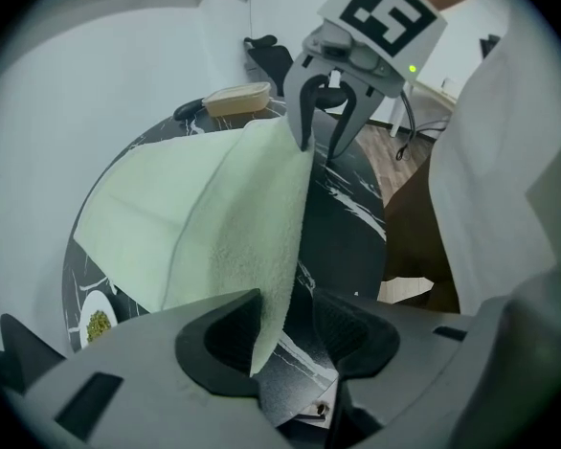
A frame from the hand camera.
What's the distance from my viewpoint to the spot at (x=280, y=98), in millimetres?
About 315 millimetres
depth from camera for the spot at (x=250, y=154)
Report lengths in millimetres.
About 150 millimetres
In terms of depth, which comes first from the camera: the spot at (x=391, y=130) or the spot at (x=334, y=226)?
The spot at (x=334, y=226)
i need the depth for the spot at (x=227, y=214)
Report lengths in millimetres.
About 126 millimetres
